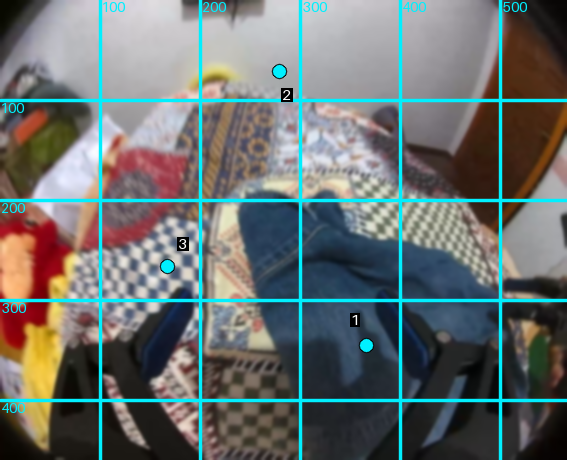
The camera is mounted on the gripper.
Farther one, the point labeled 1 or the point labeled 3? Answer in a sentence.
It's the point labeled 3.

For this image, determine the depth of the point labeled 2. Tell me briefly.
Roughly 1025 millimeters from the viewpoint.

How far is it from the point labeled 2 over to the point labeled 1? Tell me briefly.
Best guess: 1343 millimeters.

